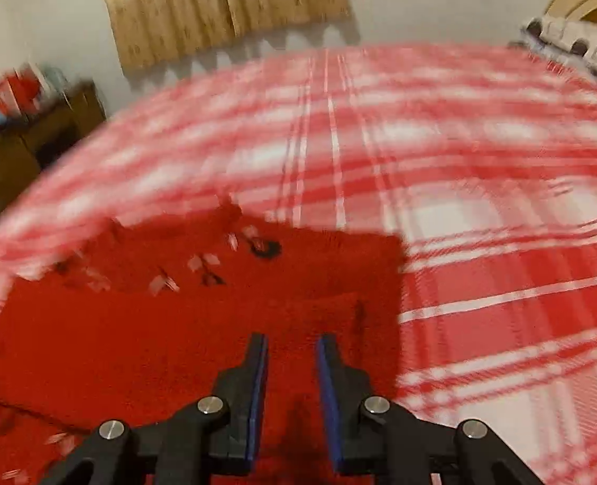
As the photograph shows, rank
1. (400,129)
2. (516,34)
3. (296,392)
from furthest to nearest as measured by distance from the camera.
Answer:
(516,34)
(400,129)
(296,392)

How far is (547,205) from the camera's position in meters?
0.225

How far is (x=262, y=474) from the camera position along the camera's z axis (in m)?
0.121

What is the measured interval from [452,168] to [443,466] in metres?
0.288

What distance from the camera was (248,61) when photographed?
1.865 m

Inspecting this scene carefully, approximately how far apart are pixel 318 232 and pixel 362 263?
51mm

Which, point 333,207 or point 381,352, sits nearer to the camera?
point 381,352

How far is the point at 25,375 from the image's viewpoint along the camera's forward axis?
0.175 metres

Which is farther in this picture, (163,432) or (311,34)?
(311,34)

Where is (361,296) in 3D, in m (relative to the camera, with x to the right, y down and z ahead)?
(0.039, 0.033, 0.193)

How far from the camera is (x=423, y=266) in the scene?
0.672ft

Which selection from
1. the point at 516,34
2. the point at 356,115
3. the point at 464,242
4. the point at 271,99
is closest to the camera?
the point at 464,242

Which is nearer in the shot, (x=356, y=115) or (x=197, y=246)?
(x=197, y=246)

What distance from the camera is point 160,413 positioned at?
15.3 centimetres

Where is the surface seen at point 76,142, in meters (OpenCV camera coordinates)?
(-1.548, -0.727, 1.803)

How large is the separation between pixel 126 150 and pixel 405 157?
1.785 ft

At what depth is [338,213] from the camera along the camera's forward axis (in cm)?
26.8

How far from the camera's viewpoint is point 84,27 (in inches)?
62.96

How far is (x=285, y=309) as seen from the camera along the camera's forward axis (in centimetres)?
18.9

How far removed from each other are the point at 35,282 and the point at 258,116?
42.9 centimetres

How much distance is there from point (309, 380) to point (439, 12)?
7.375ft

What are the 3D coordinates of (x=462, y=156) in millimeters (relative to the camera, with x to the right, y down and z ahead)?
(174, -93, 304)

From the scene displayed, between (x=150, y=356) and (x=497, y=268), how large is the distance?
0.236m
